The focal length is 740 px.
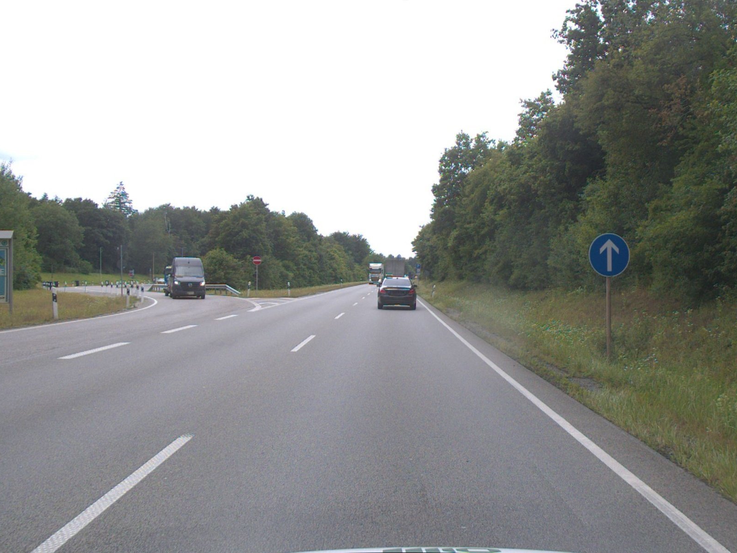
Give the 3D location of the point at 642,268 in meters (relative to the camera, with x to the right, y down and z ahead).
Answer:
(8.54, -0.23, 22.78)

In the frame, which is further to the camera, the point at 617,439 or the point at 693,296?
the point at 693,296

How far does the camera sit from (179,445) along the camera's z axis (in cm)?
658

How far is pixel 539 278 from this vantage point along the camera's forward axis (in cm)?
3531

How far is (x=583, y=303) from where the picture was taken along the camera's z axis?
983 inches

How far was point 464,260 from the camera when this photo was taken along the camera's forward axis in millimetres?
66616

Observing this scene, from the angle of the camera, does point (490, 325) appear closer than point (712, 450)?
No

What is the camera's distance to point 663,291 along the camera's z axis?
17.8 meters

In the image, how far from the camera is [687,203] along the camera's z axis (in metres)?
16.9

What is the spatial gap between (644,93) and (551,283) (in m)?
16.0

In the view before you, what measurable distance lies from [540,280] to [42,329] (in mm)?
22505

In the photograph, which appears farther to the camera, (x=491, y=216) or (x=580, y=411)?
(x=491, y=216)

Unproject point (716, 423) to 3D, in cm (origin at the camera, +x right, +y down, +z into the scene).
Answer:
(353, 142, 740)

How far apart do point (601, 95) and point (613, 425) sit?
15.6 m

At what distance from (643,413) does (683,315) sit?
9767 millimetres

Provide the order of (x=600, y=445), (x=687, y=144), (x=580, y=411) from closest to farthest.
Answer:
(x=600, y=445) < (x=580, y=411) < (x=687, y=144)

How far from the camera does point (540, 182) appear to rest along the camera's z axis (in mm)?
32943

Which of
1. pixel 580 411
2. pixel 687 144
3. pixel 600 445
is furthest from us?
pixel 687 144

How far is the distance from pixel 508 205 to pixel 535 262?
5658 millimetres

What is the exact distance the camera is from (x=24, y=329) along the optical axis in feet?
67.1

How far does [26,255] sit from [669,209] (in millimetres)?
73496

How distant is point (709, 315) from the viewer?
15.5m

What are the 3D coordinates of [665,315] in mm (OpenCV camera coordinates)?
(6856, 858, 16870)
